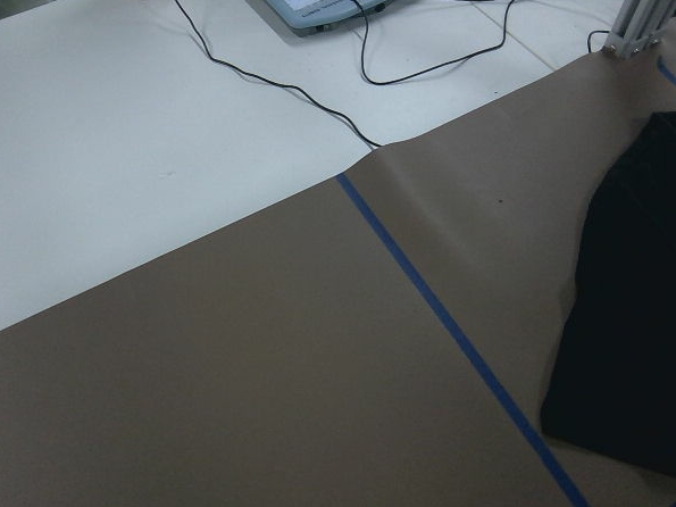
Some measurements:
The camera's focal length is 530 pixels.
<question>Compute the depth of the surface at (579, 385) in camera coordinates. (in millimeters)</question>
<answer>I'd estimate 427 millimeters.</answer>
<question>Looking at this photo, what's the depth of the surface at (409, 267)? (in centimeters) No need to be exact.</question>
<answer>The surface at (409, 267) sits about 49 centimeters away.</answer>
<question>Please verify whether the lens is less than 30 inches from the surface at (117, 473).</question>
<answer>yes</answer>
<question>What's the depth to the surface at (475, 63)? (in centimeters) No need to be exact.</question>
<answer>About 80 centimeters from the camera.</answer>
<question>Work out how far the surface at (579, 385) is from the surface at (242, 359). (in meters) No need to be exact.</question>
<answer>That's roughly 0.28 meters.</answer>
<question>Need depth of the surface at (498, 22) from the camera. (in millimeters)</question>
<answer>About 847 millimeters from the camera.</answer>
